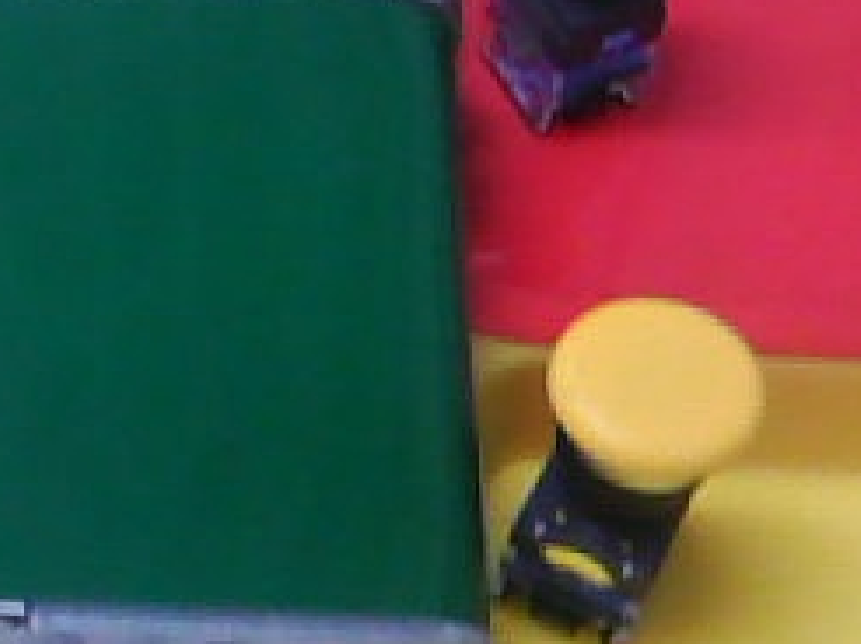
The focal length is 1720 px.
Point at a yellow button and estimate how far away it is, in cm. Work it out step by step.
Pixel: (652, 383)
Endpoints: (602, 306), (711, 469)
Size in pixels = sqrt((711 - 602)**2 + (469 - 306)**2) = 196 px
Physical size ~ 3.6 cm
Depth = focal length * physical size / size in pixels = 1720 * 3.6 / 196 = 31.6 cm
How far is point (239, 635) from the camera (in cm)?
28.4
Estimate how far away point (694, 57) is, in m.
0.446
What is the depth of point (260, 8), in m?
0.361
